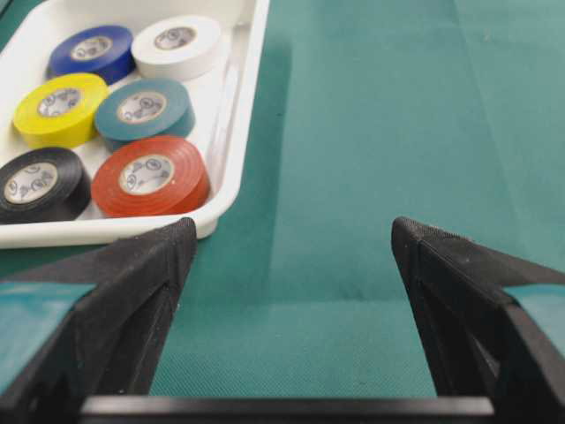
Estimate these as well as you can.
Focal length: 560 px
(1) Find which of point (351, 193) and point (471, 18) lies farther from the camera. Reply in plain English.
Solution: Point (471, 18) sits farther back.
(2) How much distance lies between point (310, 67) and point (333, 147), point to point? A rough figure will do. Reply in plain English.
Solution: About 10 cm, straight-line.
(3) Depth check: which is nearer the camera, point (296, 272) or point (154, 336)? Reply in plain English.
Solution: It looks like point (154, 336) is nearer.
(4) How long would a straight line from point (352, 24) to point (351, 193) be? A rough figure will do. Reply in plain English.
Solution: Around 20 cm, point to point.
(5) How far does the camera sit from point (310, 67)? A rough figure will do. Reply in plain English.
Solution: Approximately 45 cm.
